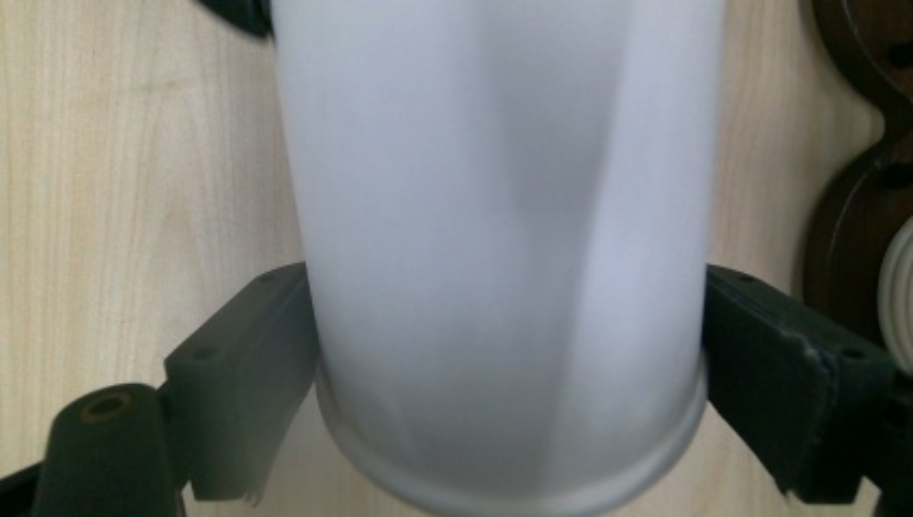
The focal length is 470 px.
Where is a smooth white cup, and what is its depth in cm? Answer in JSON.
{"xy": [502, 121], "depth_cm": 4.6}
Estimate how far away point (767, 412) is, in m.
0.064
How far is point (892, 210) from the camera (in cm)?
14.7
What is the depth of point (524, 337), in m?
0.053
